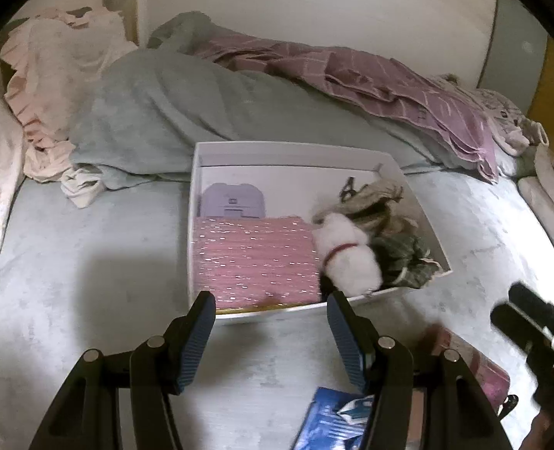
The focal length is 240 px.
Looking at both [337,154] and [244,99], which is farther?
[337,154]

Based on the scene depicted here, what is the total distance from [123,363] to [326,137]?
304 mm

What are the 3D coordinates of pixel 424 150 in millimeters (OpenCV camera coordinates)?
(261, -134, 344)

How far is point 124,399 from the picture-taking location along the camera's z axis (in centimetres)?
12.2

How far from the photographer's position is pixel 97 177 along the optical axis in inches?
9.81

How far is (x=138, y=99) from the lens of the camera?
0.713ft

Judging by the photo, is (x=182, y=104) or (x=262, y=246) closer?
(x=262, y=246)

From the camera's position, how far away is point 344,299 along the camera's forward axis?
107 millimetres

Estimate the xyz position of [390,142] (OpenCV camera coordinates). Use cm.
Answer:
(17.0, -12.5, 31.1)

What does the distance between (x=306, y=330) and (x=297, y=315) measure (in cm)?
2.1

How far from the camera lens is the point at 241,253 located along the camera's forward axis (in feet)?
0.602

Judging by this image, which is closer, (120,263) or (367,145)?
(120,263)

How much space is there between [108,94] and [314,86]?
26.7cm

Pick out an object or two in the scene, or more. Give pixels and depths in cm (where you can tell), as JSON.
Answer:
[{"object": "pale bed sheet", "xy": [72, 277], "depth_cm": 18.2}, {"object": "grey-blue blanket", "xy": [172, 103], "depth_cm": 23.4}, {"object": "blue packet", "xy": [326, 435]}, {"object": "white box", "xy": [296, 151], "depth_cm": 28.6}, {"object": "pink sequined cushion", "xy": [255, 263], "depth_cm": 18.1}, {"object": "white plush toy", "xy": [348, 255], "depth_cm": 18.3}]

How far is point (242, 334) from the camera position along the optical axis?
180mm

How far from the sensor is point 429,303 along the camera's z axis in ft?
0.701

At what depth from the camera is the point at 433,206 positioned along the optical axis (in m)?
0.328

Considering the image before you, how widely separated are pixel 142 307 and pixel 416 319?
0.270 meters
